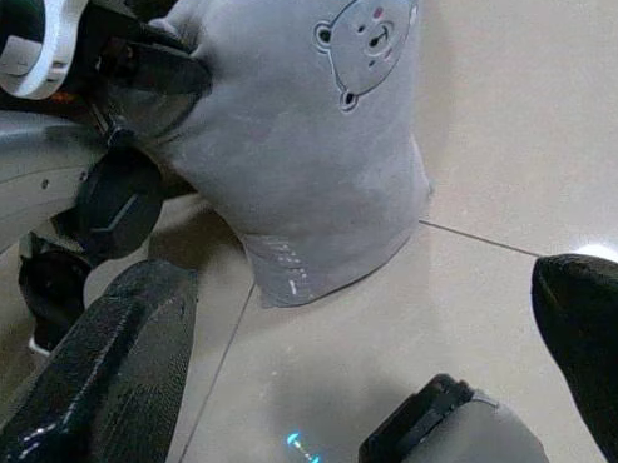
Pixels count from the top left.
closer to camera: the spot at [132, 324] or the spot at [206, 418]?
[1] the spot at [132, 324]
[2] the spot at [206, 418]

[1] the spot at [132, 324]

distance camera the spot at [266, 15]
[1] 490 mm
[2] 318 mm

[2] 318 mm

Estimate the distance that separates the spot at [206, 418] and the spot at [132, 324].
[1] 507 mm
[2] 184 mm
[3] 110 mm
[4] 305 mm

[1] 507 mm

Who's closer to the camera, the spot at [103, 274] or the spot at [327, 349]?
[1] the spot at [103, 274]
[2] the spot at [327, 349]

[1] the spot at [103, 274]

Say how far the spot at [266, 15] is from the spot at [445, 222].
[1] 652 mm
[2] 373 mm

[2] 373 mm

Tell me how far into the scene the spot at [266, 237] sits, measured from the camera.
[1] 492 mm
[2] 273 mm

[1] 492 mm

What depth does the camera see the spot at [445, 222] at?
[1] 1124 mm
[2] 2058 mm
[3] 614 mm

[3] 614 mm

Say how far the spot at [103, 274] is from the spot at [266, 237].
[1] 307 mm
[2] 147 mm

[2] 147 mm

